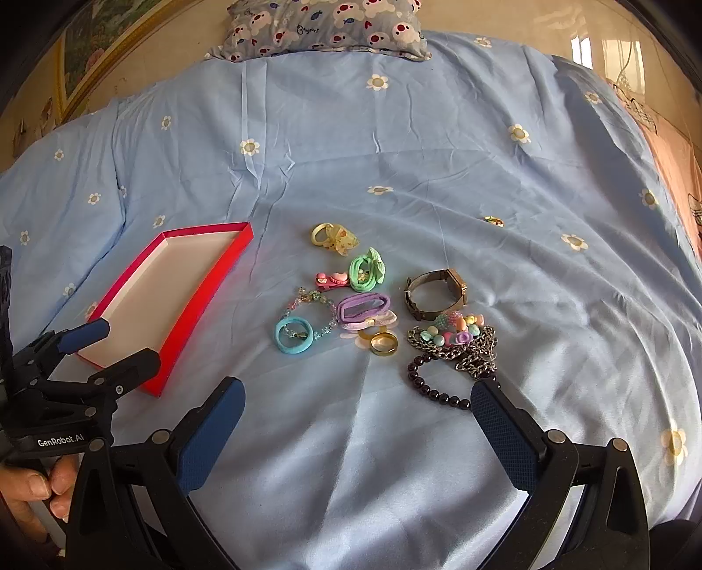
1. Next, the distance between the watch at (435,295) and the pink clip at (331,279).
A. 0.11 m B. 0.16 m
A
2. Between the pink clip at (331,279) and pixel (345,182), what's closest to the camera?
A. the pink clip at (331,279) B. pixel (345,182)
A
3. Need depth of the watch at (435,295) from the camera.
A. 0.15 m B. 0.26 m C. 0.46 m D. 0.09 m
B
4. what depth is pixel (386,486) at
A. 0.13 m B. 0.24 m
A
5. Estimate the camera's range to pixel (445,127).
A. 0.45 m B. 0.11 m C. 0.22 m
A
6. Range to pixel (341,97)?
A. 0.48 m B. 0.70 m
A
